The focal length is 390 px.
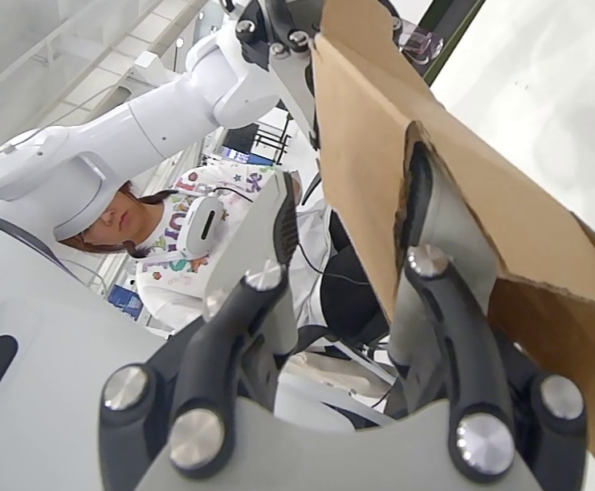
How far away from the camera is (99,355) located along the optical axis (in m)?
0.442

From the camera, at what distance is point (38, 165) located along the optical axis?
49.2 cm

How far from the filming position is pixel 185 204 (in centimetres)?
100.1

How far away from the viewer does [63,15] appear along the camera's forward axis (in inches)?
175.95

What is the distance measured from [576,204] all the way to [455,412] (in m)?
0.277

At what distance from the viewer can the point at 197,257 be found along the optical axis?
37.60 inches

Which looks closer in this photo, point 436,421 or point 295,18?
point 436,421

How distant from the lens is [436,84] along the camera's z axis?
1.823 feet

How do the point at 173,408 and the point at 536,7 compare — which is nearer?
the point at 173,408

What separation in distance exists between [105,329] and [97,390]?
61 mm

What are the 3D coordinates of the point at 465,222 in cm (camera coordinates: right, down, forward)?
(3.8, -0.5, 8.5)

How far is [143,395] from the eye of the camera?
0.079 meters

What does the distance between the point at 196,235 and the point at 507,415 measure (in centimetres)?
92.8

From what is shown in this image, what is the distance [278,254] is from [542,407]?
6.4 cm

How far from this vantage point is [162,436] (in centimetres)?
7.8

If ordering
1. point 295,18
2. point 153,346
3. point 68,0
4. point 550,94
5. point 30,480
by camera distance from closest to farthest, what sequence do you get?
point 295,18 → point 550,94 → point 30,480 → point 153,346 → point 68,0

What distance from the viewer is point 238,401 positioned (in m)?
0.074

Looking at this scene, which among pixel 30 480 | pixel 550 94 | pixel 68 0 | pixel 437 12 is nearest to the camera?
pixel 550 94

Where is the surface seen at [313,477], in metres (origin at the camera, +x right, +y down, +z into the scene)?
(0.003, 0.035, 0.064)

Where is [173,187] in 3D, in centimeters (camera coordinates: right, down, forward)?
(-31.7, -15.6, 102.0)

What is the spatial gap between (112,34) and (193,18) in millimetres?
1136

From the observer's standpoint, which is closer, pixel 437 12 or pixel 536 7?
pixel 536 7

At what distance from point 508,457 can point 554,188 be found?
0.299 meters
